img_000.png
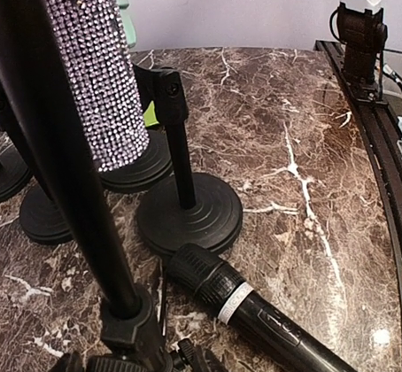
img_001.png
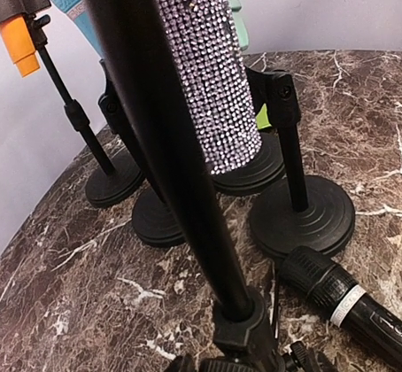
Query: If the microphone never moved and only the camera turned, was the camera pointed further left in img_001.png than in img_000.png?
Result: yes
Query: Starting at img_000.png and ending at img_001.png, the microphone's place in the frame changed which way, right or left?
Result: right
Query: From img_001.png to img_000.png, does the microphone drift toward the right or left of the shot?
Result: left
